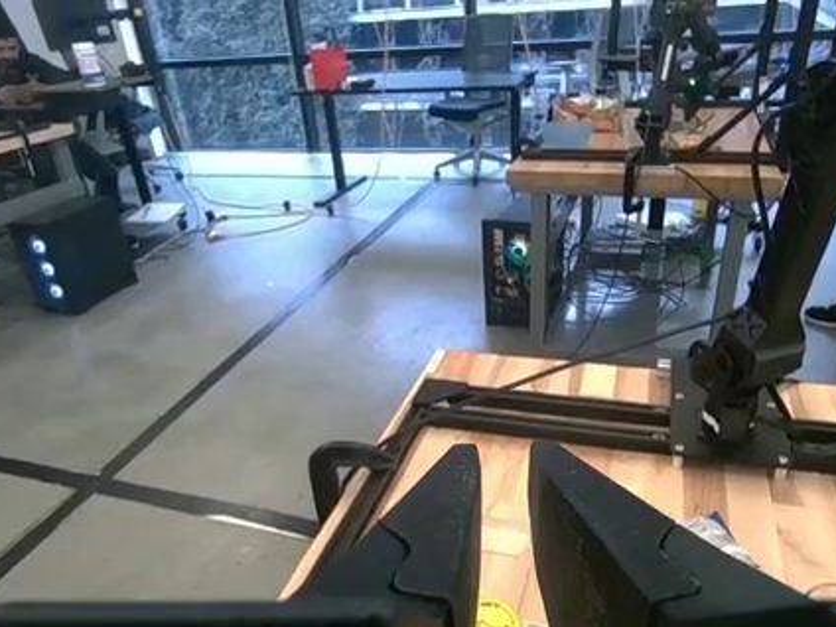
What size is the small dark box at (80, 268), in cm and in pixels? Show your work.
True size ≈ 52.2 cm
Edge pixels: (57, 205), (94, 303)
Apparent size = √((94 − 57)² + (303 − 205)²) = 105 px
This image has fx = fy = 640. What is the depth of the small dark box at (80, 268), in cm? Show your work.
Depth = focal length × true size / apparent size = 640 × 52.2 / 105 = 318.2 cm
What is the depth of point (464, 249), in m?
3.689
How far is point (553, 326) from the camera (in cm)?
268.3
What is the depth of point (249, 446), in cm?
223.4
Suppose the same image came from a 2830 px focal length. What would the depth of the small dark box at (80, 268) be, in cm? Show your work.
Depth = focal length × true size / apparent size = 2830 × 52.2 / 105 = 1406.9 cm
